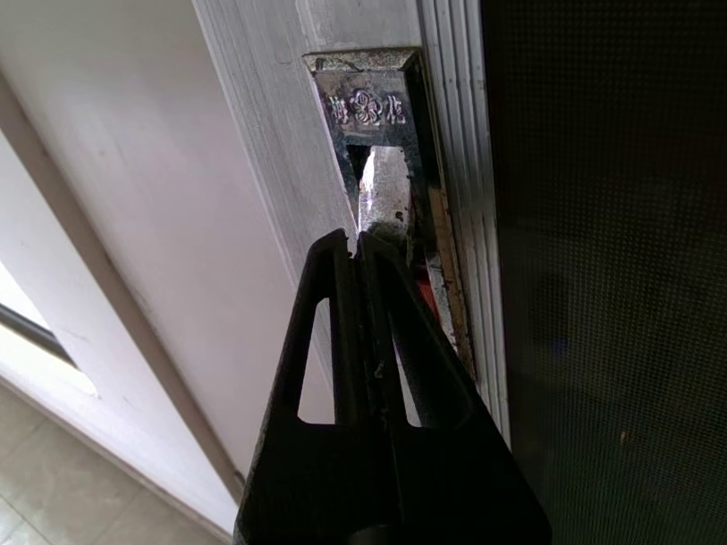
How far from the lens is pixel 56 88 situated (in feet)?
2.05

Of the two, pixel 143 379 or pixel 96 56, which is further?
pixel 143 379

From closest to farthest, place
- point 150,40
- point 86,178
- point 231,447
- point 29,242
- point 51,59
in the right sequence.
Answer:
1. point 150,40
2. point 51,59
3. point 86,178
4. point 29,242
5. point 231,447

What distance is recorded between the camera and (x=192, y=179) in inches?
22.91

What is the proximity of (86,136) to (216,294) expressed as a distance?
0.24 meters

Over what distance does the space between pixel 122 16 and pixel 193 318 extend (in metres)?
0.45

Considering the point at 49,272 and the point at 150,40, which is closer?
the point at 150,40

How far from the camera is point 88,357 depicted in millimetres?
1189

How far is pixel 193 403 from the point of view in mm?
1084

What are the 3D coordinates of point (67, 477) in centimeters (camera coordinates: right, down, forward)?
(-99.5, 69.0, 185.5)

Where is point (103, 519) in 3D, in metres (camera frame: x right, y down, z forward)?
(-0.803, 0.762, 1.713)

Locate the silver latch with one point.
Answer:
(382, 180)

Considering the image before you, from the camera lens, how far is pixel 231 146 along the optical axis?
1.673ft

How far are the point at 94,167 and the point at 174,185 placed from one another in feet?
0.52

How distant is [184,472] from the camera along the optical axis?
135.7 centimetres

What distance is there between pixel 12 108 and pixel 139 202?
0.748 feet

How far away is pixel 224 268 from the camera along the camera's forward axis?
66.6 cm

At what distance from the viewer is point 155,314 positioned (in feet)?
2.97
